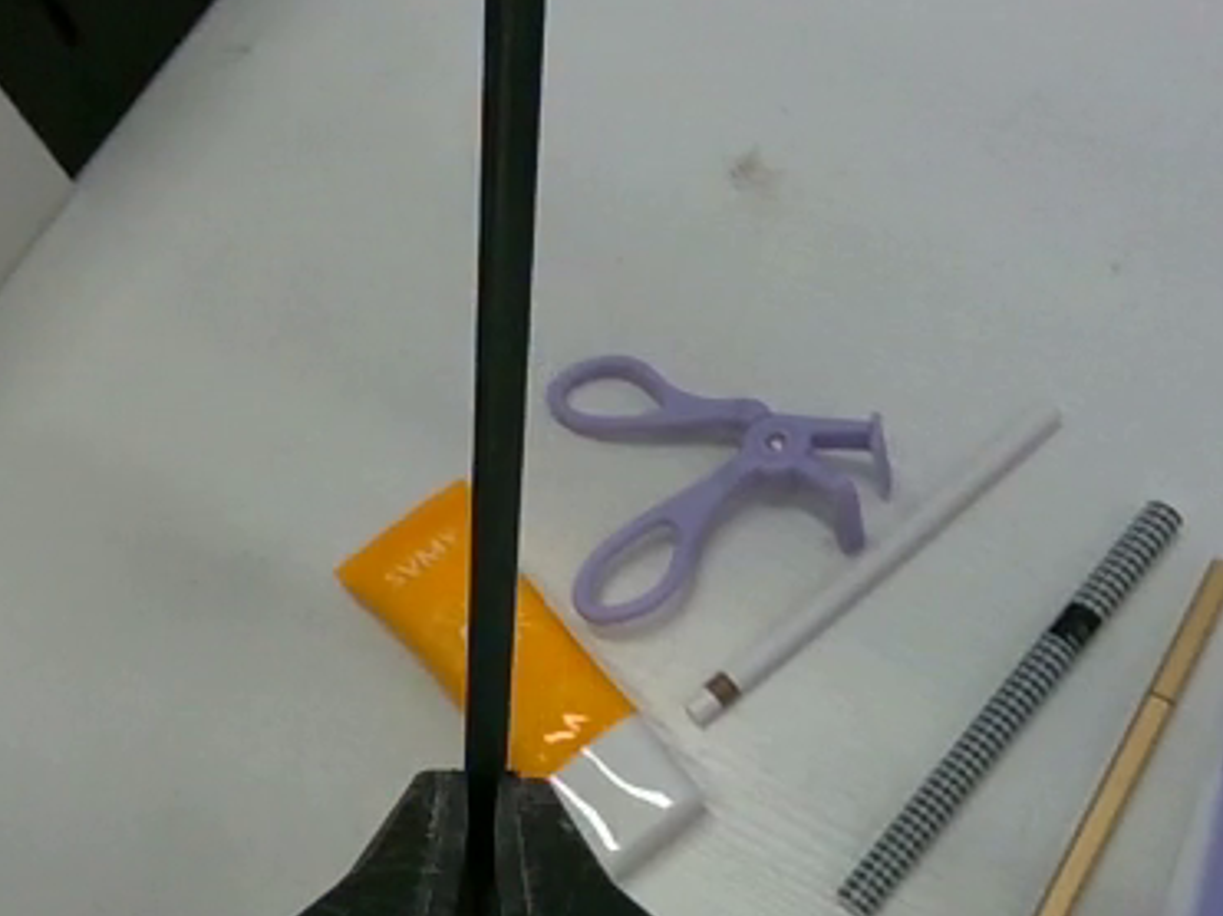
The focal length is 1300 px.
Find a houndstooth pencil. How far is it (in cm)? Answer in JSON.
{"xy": [964, 766], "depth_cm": 31.4}
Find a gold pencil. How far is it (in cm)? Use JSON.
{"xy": [1162, 700], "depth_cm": 30.9}
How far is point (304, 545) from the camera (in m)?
0.382
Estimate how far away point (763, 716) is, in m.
0.334
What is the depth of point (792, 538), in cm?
34.8
